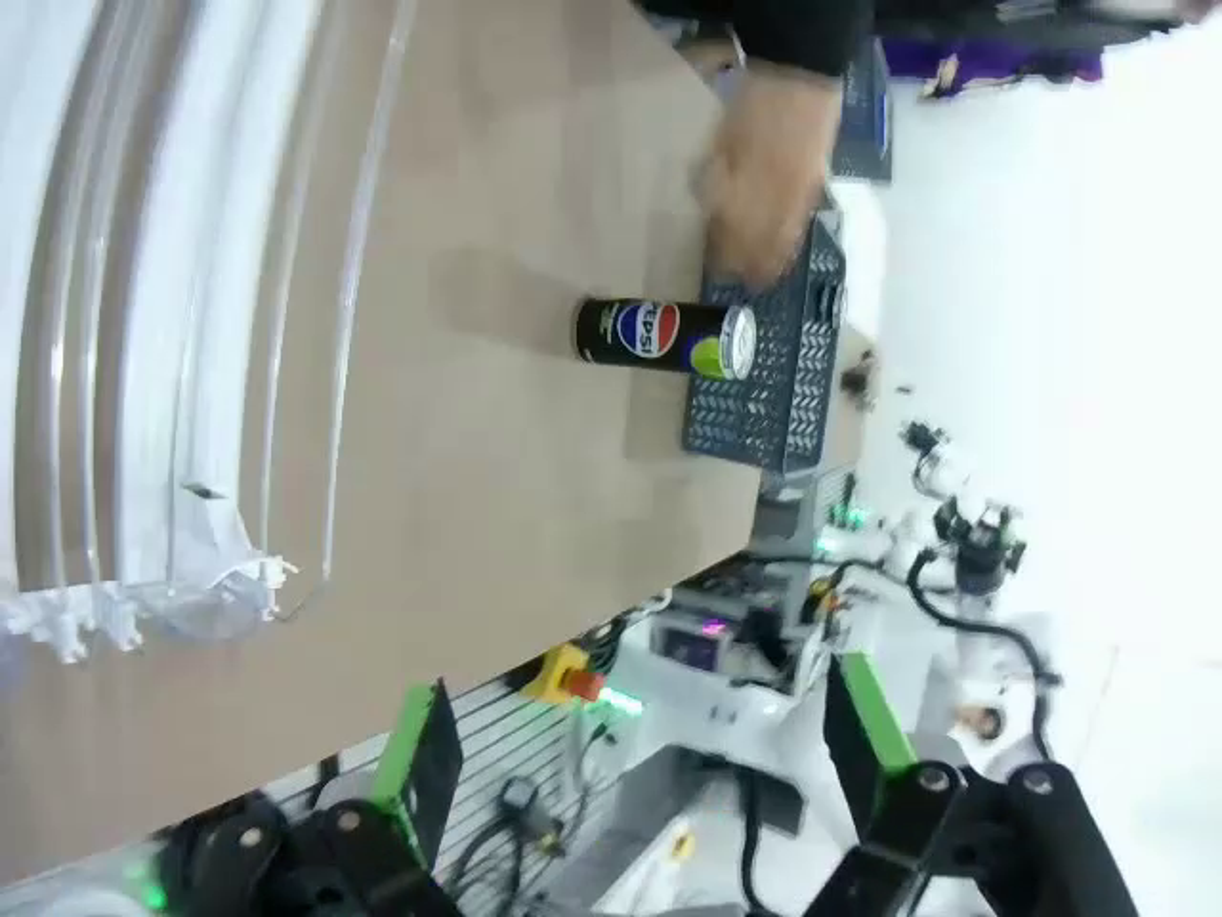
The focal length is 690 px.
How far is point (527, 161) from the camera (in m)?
0.452
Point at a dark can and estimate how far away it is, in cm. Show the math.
Pixel: (621, 333)
Endpoints: (576, 331), (755, 344)
Span in pixels = sqrt((755 - 576)^2 + (344 - 331)^2) = 179 px
Real span ≈ 14.4 cm
Depth = focal length * real span / span in pixels = 690 * 14.4 / 179 = 55.5 cm
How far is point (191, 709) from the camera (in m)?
0.288
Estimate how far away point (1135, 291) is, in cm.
334.2
